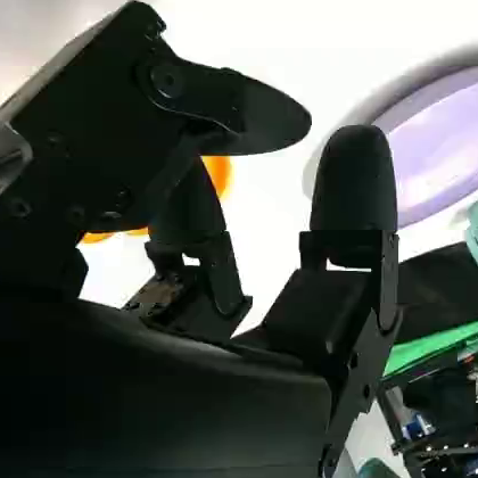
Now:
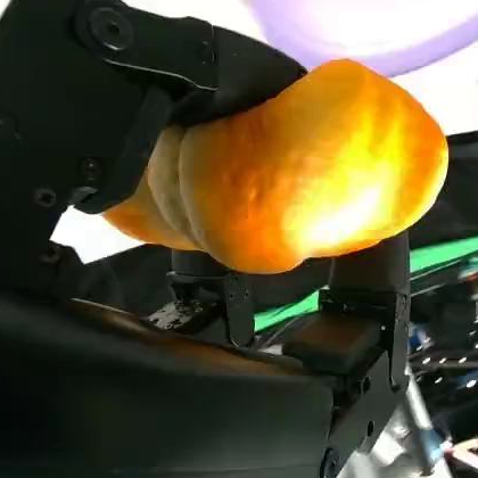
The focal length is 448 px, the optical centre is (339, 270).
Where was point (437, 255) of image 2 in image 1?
[436, 342]
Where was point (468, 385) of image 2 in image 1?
[475, 472]
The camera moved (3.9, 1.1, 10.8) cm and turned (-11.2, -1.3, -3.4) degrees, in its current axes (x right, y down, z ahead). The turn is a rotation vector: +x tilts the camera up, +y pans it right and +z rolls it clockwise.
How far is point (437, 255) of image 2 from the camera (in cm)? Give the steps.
Match in image 1: (436, 342)
Lens distortion: small
With the camera's turn undone = (436, 342) rotated by (11.2, 1.3, 3.4) degrees = (444, 260)
Disparity in x = 444 - 437 = 7 px, too small to triangulate
Depth ~ 95.4 cm
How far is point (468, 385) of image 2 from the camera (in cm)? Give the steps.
Match in image 1: (475, 472)
Lens distortion: small
With the camera's turn undone = (475, 472) rotated by (11.2, 1.3, 3.4) degrees = (468, 382)
Disparity in y = 382 - 385 = -3 px, too small to triangulate
Depth ~ 455.5 cm
